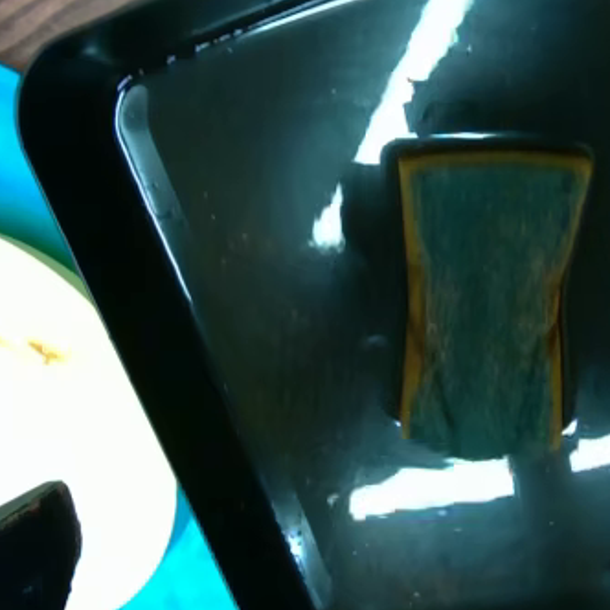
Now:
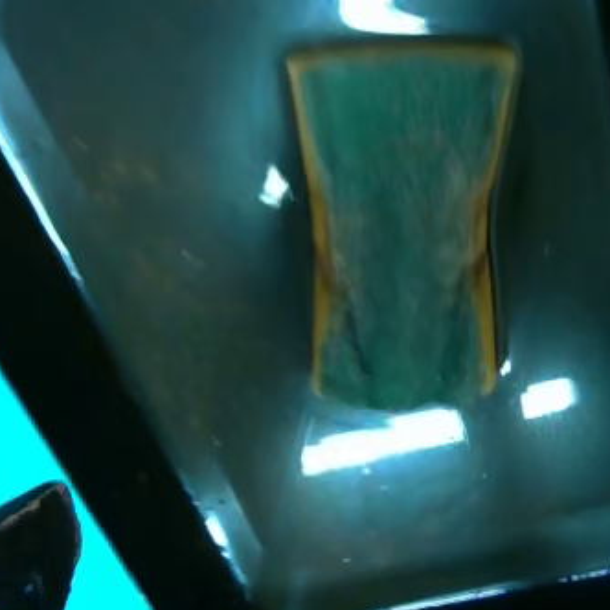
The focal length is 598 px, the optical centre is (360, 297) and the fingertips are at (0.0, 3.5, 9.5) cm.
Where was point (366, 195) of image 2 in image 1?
[460, 275]
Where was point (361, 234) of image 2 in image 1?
[452, 306]
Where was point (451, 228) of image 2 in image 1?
[530, 304]
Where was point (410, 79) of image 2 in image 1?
[502, 182]
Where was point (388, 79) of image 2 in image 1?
[483, 182]
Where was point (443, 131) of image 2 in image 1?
[528, 225]
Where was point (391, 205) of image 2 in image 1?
[481, 283]
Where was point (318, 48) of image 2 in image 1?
[422, 151]
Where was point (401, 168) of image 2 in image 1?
[491, 254]
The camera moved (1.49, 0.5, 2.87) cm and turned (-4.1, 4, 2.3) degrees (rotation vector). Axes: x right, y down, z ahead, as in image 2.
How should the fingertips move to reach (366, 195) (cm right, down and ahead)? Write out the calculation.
In image 1: (460, 275)
Lens distortion: small
Without the rotation = (460, 275) rotated by (4.1, -4, -2.3) degrees = (416, 229)
Parallax in x = 416 − 366 = 50 px
Pixels from centre = 416 − 360 = 56 px
Depth = (focal length × move right − pixels from centre × move ahead) ÷ parallax = (598 × 1.49 − 56 × 2.87) ÷ 50 = (891.02 − 160.72) ÷ 50 = 730.3 ÷ 50 = 14.6 cm
Right of the camera = (x − centre x) × depth ÷ focal length = (366 − 360) × 14.6 ÷ 598 = 0.1 cm
Down from the camera = (y − centre y) × depth ÷ focal length = (195 − 297) × 14.6 ÷ 598 = -2.5 cm
From the fingertips = (right, down, depth) − fingertips = (0.1, -2.5, 14.6) − (0.0, 3.5, 9.5) = (0.1, -6.0, 5.1) cm
Between the fingers? no
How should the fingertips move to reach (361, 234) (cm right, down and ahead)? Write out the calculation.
In image 1: (452, 306)
Lens distortion: small
Without the rotation = (452, 306) rotated by (4.1, -4, -2.3) degrees = (409, 260)
Parallax in x = 409 − 361 = 48 px
Pixels from centre = 409 − 360 = 49 px
Depth = (focal length × move right − pixels from centre × move ahead) ÷ parallax = (598 × 1.49 − 49 × 2.87) ÷ 48 = (891.02 − 140.63) ÷ 48 = 750.39 ÷ 48 = 15.6 cm
Right of the camera = (x − centre x) × depth ÷ focal length = (361 − 360) × 15.6 ÷ 598 = 0.0 cm
Down from the camera = (y − centre y) × depth ÷ focal length = (234 − 297) × 15.6 ÷ 598 = -1.6 cm
From the fingertips = (right, down, depth) − fingertips = (0.0, -1.6, 15.6) − (0.0, 3.5, 9.5) = (0.0, -5.1, 6.1) cm
Between the fingers? no
